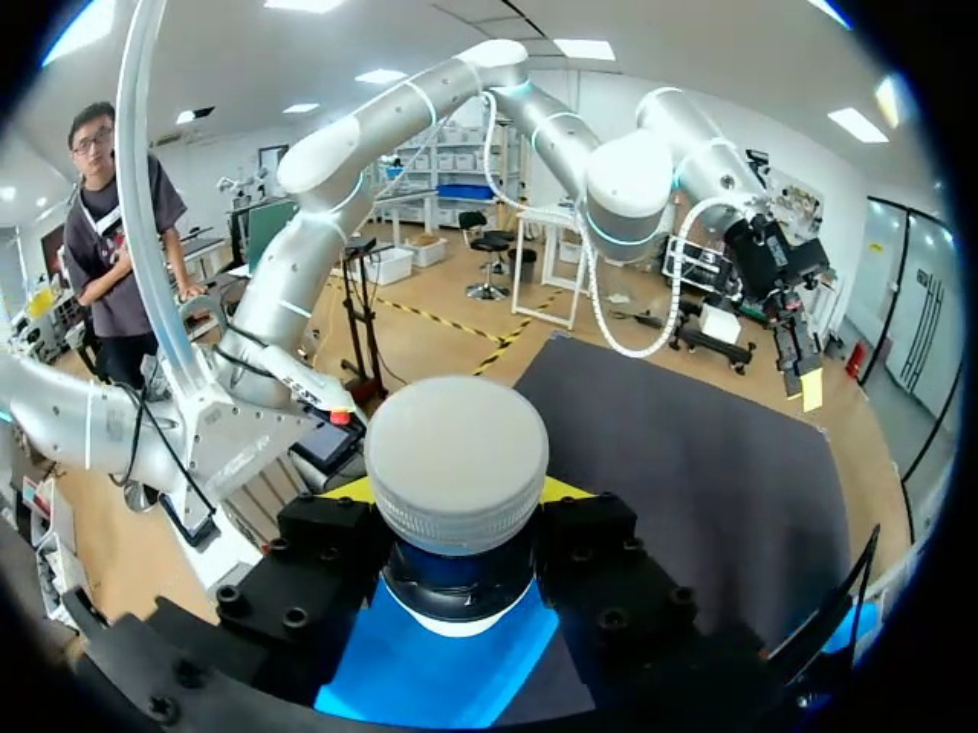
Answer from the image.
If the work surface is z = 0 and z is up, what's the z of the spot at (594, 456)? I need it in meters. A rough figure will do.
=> 0.00
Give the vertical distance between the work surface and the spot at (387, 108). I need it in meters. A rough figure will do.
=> 0.40
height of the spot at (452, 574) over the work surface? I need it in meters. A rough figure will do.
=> 0.21
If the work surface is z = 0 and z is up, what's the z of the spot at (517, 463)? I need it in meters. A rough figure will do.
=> 0.25
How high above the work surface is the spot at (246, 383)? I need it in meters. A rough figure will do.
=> 0.06
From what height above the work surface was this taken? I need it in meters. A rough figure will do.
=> 0.31
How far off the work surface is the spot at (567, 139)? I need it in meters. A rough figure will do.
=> 0.36
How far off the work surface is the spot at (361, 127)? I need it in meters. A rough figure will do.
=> 0.37
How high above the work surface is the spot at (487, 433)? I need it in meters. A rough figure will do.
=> 0.25
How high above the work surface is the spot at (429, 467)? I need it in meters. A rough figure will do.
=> 0.25
